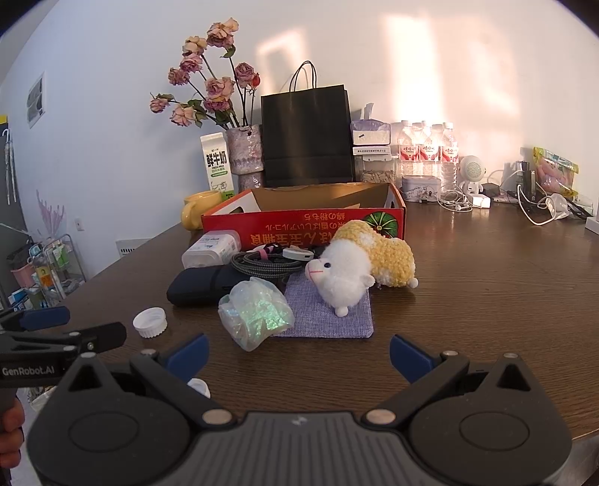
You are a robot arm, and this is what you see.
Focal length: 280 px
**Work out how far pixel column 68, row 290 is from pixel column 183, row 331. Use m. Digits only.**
1.782

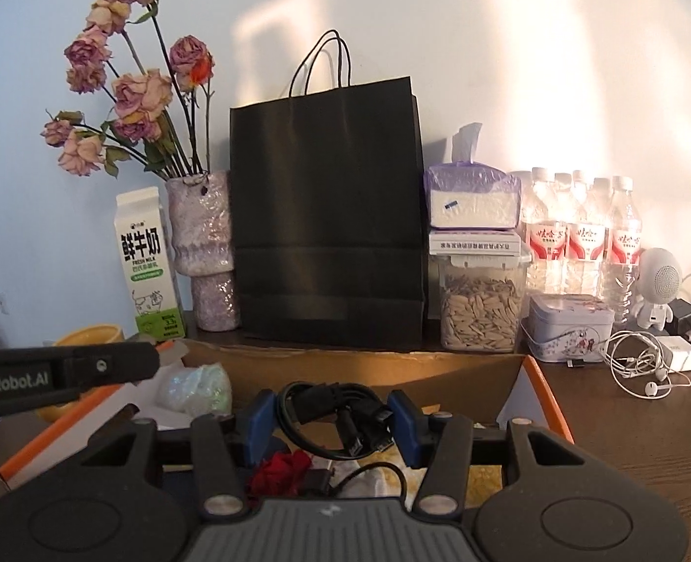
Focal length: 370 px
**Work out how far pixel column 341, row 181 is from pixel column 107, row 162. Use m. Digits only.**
0.346

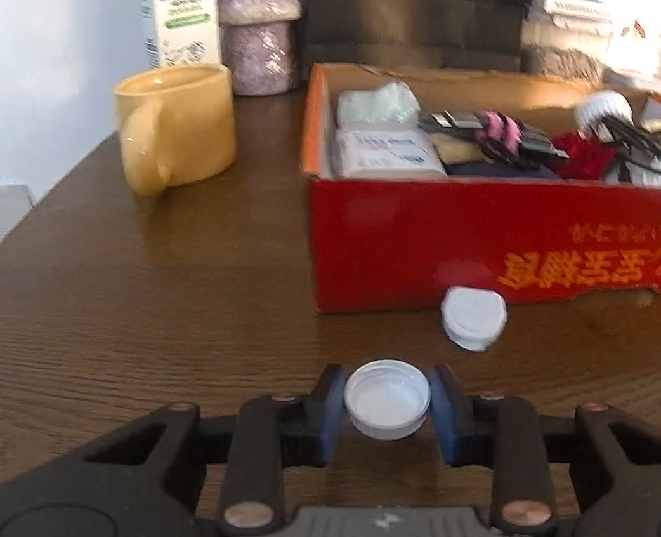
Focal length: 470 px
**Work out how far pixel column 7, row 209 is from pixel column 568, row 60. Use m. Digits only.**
0.986

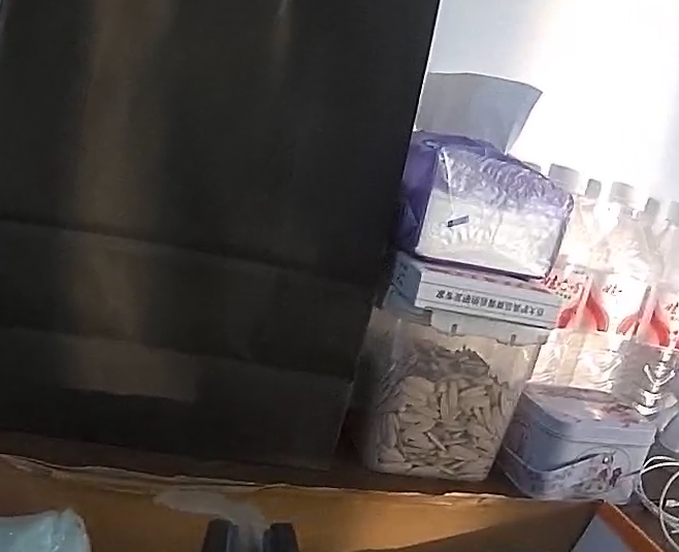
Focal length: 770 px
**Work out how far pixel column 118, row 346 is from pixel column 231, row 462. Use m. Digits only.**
0.102

